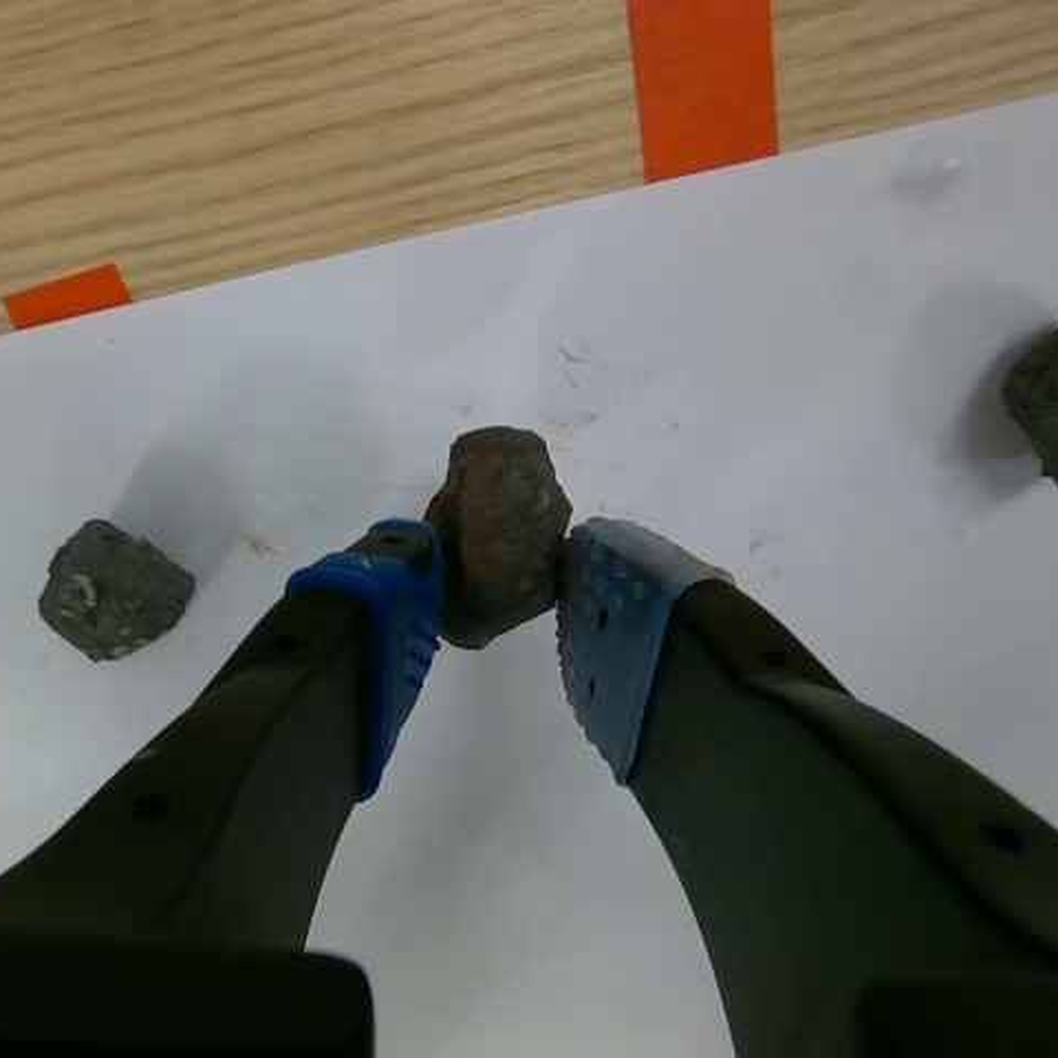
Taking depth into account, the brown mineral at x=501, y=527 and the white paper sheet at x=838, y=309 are 0.065 m apart.
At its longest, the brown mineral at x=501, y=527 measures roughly 0.033 m.
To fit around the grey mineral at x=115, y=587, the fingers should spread 0.023 m.
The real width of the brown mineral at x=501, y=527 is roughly 0.020 m.
